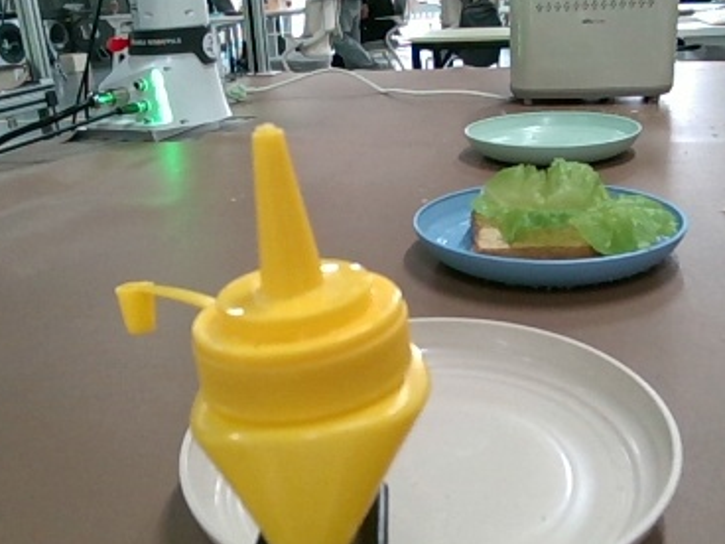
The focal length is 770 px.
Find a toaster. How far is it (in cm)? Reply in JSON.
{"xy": [592, 40], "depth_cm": 115.0}
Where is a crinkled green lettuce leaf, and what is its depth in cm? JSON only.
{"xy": [534, 204], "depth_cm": 55.6}
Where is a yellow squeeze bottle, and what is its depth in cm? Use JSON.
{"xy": [312, 397], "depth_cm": 11.9}
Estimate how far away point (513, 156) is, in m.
0.82
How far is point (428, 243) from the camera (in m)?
0.53
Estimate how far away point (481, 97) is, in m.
1.27
